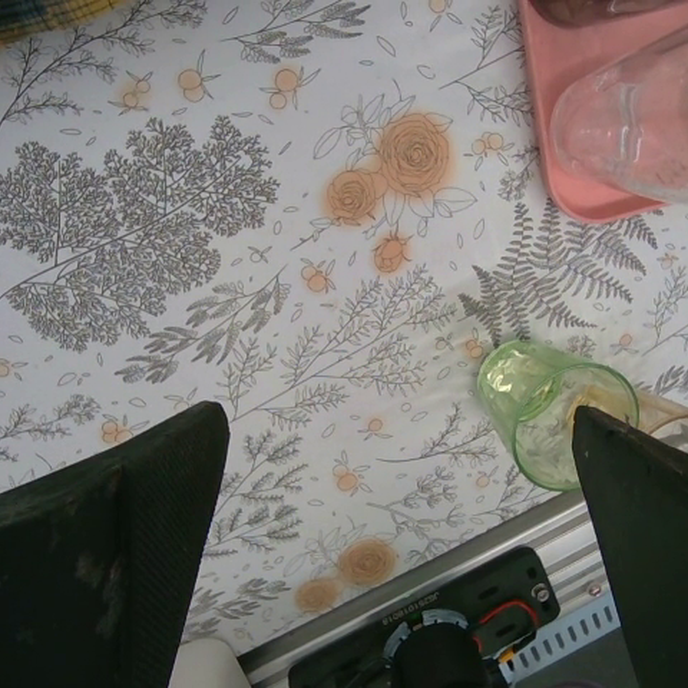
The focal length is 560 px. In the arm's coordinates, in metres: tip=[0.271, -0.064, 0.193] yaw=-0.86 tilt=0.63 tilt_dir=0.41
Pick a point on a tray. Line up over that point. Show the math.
Tray: pixel (562, 56)
Going straight down, the gripper lands at: (333, 294)
Gap right in the image ≈ 0.131 m
Gap up in the image ≈ 0.130 m
Image right, in the arm's axes = (cos(yaw), sin(yaw)) = (cos(-0.86), sin(-0.86)) = (0.652, -0.758)
Image up, in the arm's axes = (-sin(yaw), cos(yaw)) = (0.758, 0.652)
Move = gap right * image right + gap up * image up = 0.131 * (0.652, -0.758) + 0.130 * (0.758, 0.652) = (0.184, -0.015) m
Goal = tip + move = (0.271, -0.064) + (0.184, -0.015) = (0.455, -0.079) m
Distance to move = sqrt(0.184^2 + (-0.015)^2) = 0.185 m
Lined up before moving (within 0.02 m)? 0.185 >= 0.02, so no
